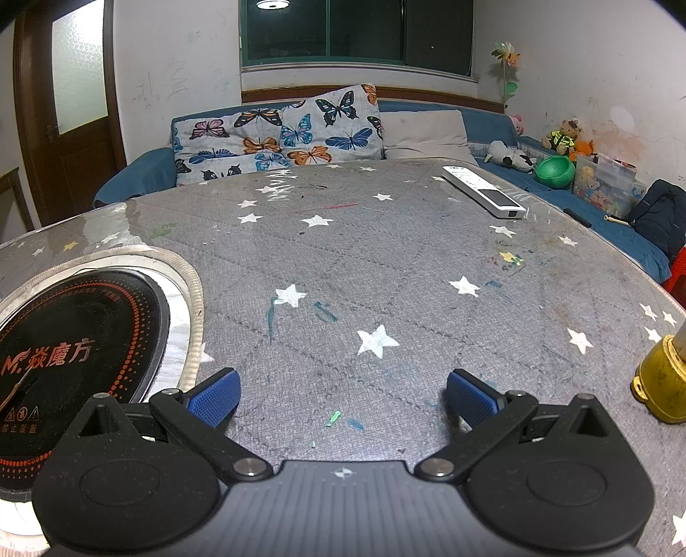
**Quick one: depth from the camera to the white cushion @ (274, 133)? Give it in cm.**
149.0 cm

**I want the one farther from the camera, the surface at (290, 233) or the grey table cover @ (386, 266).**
the surface at (290, 233)

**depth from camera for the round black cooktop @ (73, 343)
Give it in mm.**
172 mm

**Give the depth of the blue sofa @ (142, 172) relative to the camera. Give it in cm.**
105.9 cm

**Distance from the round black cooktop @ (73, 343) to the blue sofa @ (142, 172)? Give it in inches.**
48.1 in

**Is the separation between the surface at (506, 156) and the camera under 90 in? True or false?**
true

